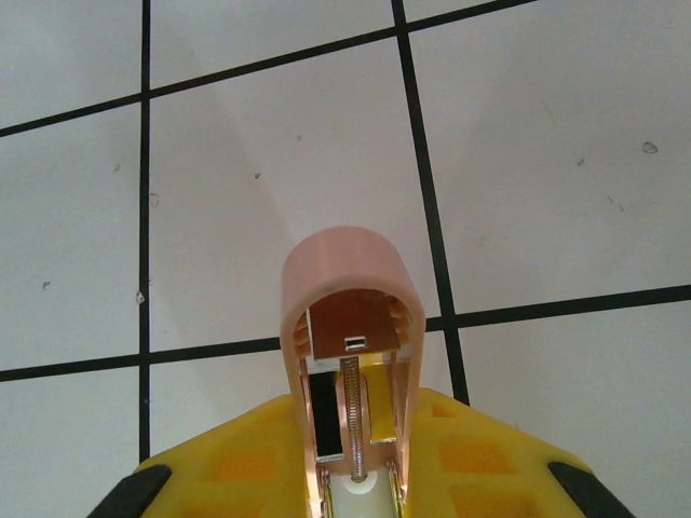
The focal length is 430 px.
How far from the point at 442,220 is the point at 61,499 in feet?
0.498

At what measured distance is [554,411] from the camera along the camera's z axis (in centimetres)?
11.2

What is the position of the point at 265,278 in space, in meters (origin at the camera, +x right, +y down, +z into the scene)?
(-0.026, 0.005, 0.138)

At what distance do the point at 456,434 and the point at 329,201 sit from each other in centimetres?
8.6

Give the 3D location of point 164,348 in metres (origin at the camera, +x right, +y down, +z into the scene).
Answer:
(-0.060, 0.028, 0.141)

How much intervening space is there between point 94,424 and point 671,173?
19.2cm

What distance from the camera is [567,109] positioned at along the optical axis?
0.127m

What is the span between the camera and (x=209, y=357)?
0.448ft

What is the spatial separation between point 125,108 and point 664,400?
0.658 ft

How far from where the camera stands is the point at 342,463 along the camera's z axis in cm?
8.1

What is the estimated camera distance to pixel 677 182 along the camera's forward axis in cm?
11.6

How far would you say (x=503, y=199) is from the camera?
0.413ft

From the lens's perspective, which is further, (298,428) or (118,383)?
(118,383)

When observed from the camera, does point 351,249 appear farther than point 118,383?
No

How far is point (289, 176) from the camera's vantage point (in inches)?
5.64

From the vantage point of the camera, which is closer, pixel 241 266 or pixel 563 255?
pixel 563 255

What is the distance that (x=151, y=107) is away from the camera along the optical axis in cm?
16.3

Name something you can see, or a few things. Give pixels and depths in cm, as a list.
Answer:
- stapler [346, 270]: 5.8 cm
